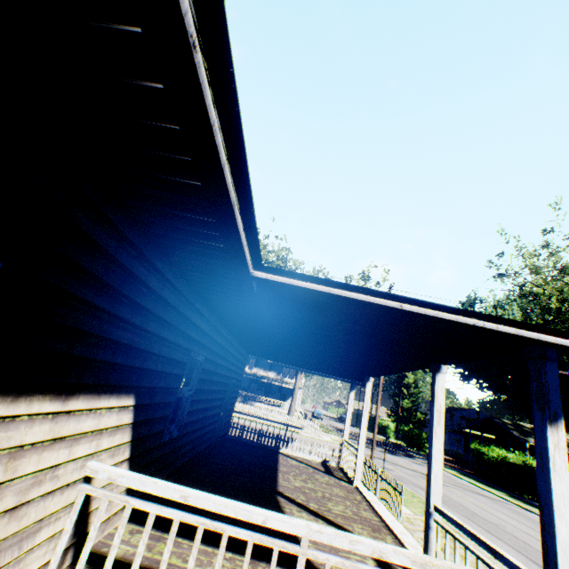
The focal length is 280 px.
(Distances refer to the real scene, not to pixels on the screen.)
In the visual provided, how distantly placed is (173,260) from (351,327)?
297 cm

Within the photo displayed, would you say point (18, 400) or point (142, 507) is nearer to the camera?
point (18, 400)

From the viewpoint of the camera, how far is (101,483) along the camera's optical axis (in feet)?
11.1

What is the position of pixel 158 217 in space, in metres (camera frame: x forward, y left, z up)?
(2.73, 1.21, 0.64)

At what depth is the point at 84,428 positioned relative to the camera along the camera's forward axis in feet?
9.38

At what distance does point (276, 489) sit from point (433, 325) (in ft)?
19.9

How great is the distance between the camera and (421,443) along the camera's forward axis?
40.3 meters

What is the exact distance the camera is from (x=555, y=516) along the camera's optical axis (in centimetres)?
288

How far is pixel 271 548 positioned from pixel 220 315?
13.5ft

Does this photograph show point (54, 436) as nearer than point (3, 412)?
No

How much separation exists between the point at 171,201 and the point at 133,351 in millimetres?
2041

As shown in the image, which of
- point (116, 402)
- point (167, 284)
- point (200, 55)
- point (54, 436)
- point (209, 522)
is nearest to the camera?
point (200, 55)

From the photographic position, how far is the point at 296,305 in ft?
14.2

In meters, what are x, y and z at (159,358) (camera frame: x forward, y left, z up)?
(4.19, 1.84, -1.09)

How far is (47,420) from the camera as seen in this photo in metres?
2.38

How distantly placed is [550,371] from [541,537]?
172cm

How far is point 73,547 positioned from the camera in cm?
312

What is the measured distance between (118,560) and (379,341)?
470 centimetres

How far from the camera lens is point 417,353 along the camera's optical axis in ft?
17.7

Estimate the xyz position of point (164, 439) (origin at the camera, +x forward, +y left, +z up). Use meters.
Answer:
(5.07, 2.13, -2.76)

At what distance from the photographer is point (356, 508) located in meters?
7.22

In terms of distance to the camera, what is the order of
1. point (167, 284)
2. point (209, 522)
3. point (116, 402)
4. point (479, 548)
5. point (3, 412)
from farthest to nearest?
point (479, 548) → point (167, 284) → point (116, 402) → point (209, 522) → point (3, 412)

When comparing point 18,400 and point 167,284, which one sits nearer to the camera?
point 18,400
